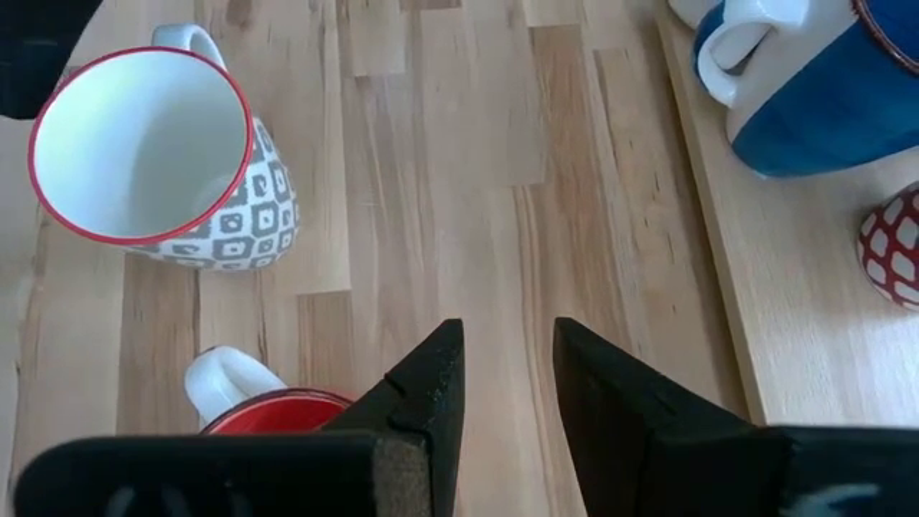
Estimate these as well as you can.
Left or right of the claw is the red mug @ (244, 401)?
a. right
b. left
b. left
Would moving the gripper 3 cm in its pointing direction leave it still before the handle @ (227, 378)?
a. No
b. Yes
b. Yes
Exercise: find the lateral displacement from the fingertips to the handle @ (227, 378).
a. left by 10.5 cm
b. right by 10.5 cm
a. left by 10.5 cm
If you want to line up with the blue mug @ (822, 95), is it a left or a right move?
a. right
b. left
a. right
need to line the fingers up with the red-and-white patterned mug @ (888, 234), which way, left or right?
a. right
b. left
a. right
How far ahead along the tool axis is the red mug @ (244, 401) from the TCP?
a. 1.9 cm
b. 3.9 cm
b. 3.9 cm
The red-and-white patterned mug @ (888, 234) is how far from the camera?
a. 48.8 cm
b. 23.1 cm
c. 103.3 cm
d. 218.4 cm
b. 23.1 cm
